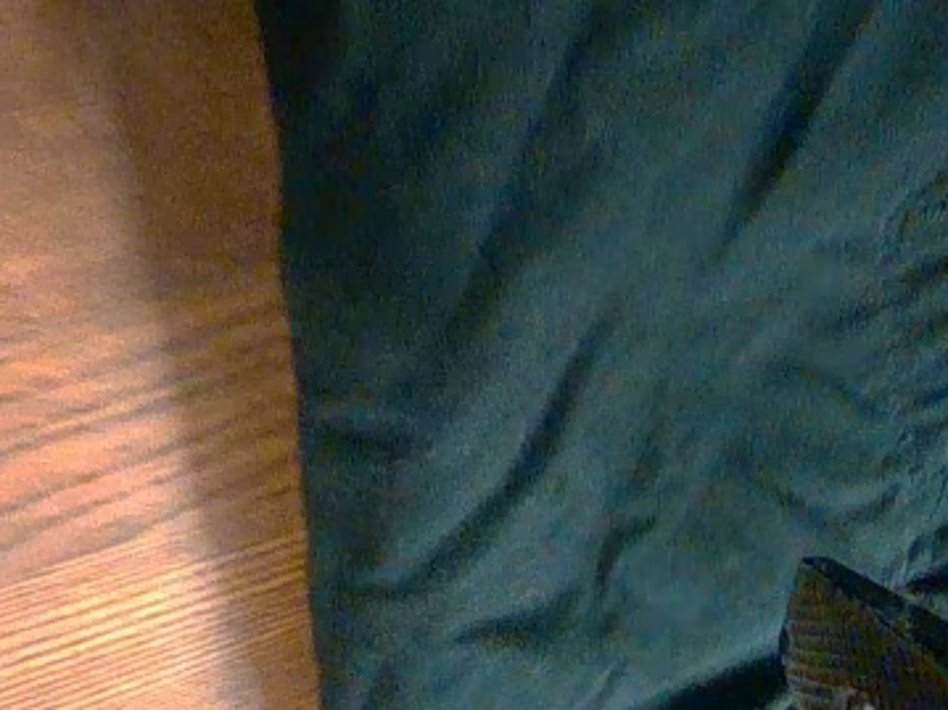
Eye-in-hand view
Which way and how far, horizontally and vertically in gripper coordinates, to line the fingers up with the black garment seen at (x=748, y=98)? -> 0.077 m right, 0.034 m up.
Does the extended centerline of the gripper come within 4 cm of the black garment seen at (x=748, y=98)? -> No.
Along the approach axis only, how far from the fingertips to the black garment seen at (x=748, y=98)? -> 0.106 m.
